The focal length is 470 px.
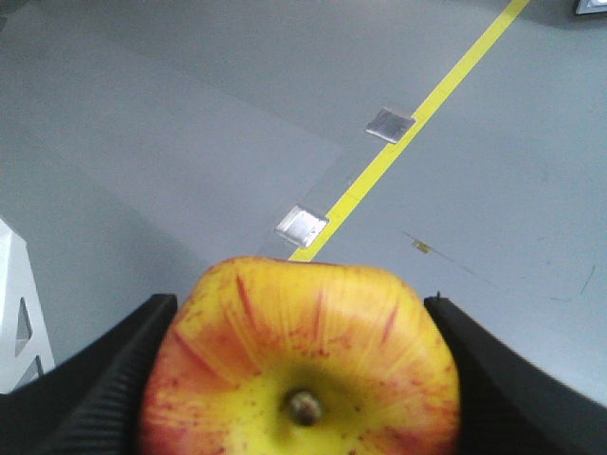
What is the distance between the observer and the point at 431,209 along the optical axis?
49.61 inches

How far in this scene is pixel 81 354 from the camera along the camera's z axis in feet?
0.300

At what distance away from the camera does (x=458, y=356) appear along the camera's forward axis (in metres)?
0.096

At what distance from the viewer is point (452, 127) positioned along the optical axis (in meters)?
1.415

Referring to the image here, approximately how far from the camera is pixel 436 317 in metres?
0.109

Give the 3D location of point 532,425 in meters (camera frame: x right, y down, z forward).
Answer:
(0.033, 0.032, 0.069)

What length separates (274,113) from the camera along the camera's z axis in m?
1.586

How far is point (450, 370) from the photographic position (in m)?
0.095

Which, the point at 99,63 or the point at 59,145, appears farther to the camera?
the point at 99,63

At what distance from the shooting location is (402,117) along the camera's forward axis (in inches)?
58.11

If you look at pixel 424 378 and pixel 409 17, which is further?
pixel 409 17

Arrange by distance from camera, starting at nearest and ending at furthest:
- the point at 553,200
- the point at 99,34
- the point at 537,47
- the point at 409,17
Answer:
1. the point at 553,200
2. the point at 537,47
3. the point at 409,17
4. the point at 99,34

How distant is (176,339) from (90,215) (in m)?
1.507

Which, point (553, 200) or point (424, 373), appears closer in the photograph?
point (424, 373)

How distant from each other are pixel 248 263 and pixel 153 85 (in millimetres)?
1844

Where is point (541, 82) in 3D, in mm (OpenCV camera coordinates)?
(726, -389, 1452)

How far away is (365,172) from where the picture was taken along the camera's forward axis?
4.512 feet

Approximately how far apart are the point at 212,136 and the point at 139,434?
153.5 centimetres

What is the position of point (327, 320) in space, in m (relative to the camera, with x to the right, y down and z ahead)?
(0.005, 0.021, 0.090)

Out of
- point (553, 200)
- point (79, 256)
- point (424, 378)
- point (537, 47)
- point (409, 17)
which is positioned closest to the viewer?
point (424, 378)

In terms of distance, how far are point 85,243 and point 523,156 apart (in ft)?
4.193

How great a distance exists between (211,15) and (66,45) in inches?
25.69

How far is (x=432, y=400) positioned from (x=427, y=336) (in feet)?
0.039
